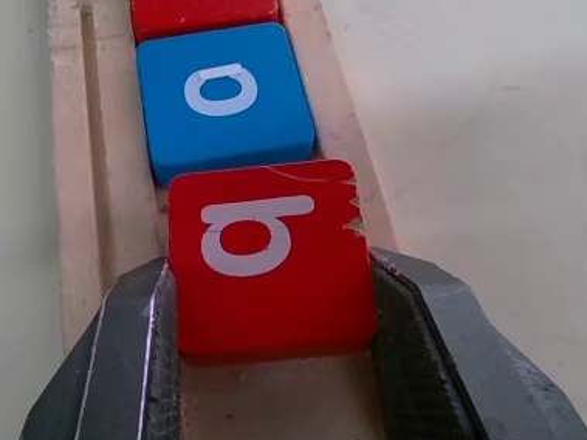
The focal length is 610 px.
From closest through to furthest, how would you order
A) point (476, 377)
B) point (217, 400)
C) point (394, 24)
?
point (476, 377) → point (217, 400) → point (394, 24)

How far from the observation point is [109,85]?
0.422 feet

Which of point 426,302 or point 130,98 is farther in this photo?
point 130,98

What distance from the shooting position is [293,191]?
102 mm

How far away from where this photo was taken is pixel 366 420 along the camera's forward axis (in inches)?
3.98

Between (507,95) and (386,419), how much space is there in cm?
7.6

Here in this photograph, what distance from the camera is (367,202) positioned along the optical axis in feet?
0.39

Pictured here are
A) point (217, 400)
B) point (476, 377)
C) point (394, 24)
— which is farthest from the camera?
point (394, 24)

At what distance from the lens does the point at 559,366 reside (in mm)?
110

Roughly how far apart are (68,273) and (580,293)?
0.09 meters

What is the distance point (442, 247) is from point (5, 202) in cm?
8.6

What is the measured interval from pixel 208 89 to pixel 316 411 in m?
0.07

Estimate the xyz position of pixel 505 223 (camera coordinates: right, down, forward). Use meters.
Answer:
(0.040, 0.001, 0.121)

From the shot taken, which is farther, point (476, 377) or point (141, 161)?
point (141, 161)

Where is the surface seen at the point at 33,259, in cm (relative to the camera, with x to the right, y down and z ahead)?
(-5.0, 0.8, 11.3)

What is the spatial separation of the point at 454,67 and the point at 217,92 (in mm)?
52

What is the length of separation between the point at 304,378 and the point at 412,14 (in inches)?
3.40

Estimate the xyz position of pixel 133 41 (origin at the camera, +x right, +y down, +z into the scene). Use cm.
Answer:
(-3.6, -4.0, 13.4)

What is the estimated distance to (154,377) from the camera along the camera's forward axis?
0.218 feet

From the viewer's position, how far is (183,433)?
3.84 inches

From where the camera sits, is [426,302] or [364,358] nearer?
[426,302]

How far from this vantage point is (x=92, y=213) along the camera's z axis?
0.12m

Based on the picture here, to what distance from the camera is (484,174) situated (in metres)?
0.13
